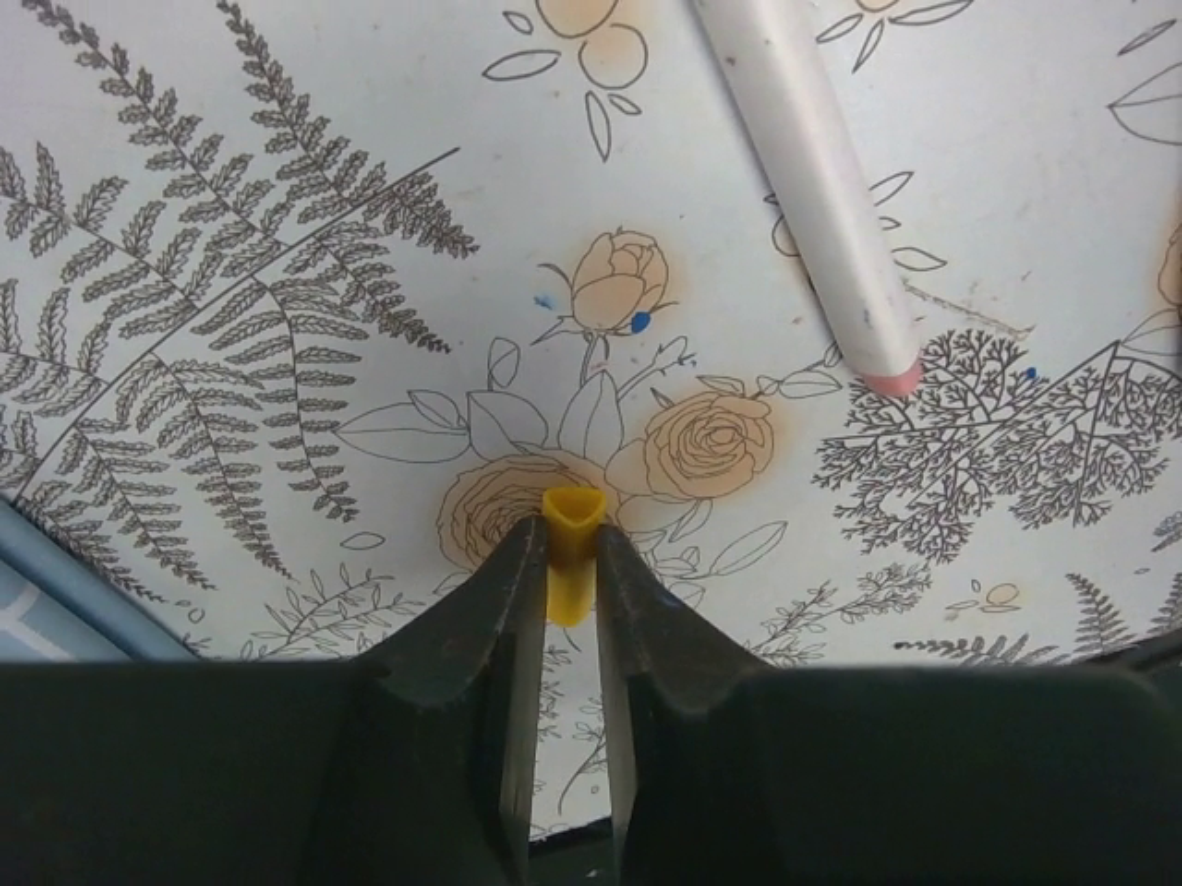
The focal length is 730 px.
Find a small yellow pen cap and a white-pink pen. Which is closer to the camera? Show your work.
Small yellow pen cap: at (571, 539), depth ~ 14.4 cm
White-pink pen: at (813, 176), depth ~ 10.9 cm
Comparison: 10.9 < 14.4
Closer: white-pink pen
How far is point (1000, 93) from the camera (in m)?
0.11
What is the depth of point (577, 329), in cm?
12.9
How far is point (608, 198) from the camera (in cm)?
11.6
